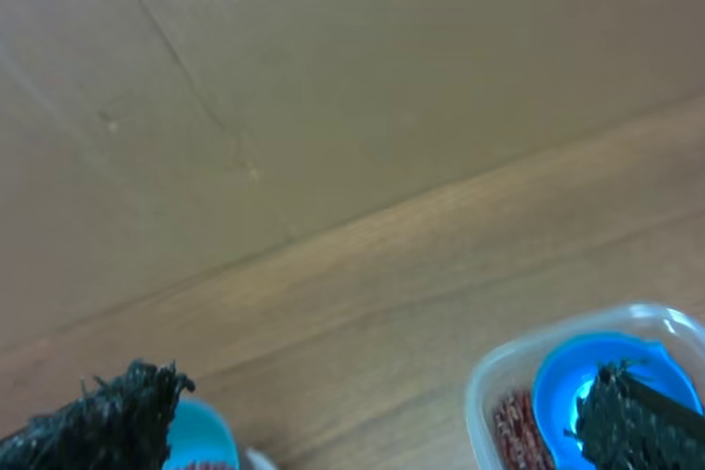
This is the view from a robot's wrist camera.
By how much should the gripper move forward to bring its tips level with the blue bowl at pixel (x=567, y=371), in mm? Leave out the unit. 142
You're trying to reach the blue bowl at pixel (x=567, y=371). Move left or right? right
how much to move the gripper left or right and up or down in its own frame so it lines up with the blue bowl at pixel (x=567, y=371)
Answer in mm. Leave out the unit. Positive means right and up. (118, -126)
